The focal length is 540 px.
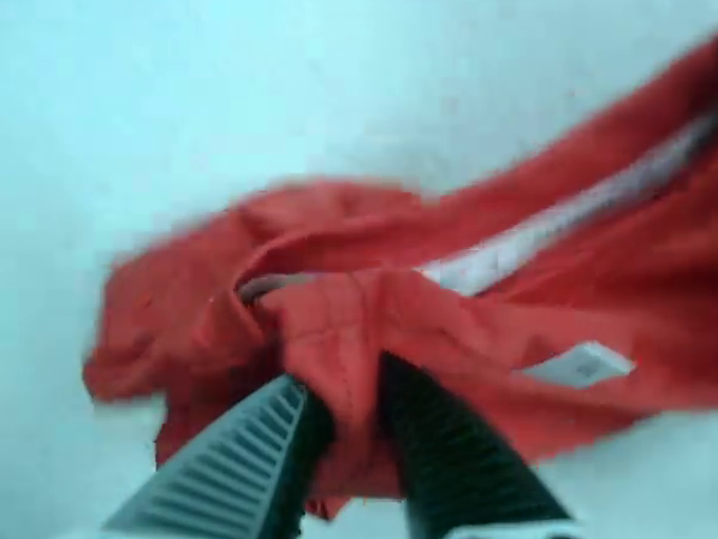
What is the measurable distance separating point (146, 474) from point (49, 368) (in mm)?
65

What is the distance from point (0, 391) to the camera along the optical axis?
0.254m

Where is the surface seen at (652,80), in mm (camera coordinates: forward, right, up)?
(184, 100, 64)

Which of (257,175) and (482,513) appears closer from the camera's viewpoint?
(482,513)

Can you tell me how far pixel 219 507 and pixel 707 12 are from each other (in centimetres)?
22.8

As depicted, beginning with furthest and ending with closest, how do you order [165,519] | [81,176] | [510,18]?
[81,176], [510,18], [165,519]

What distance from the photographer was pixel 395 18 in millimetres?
210

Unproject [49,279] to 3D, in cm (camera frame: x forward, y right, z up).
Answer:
(24.2, -13.6, -0.5)

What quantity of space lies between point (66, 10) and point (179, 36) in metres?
0.050

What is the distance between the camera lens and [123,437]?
0.822 feet

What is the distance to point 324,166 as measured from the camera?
0.221m

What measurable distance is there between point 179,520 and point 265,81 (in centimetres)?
17.9

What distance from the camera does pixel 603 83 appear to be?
0.204 m

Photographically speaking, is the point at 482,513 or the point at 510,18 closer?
the point at 482,513

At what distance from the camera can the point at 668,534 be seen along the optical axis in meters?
0.230

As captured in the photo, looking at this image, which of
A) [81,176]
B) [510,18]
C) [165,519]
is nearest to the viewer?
[165,519]

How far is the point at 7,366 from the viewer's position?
0.825 ft

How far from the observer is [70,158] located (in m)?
0.233

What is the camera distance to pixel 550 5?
203mm

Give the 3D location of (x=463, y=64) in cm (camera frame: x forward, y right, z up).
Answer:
(21.0, 4.0, 7.9)

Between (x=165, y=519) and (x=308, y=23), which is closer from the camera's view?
(x=165, y=519)

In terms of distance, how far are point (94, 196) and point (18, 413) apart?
0.360ft

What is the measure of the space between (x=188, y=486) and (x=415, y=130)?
0.537 feet
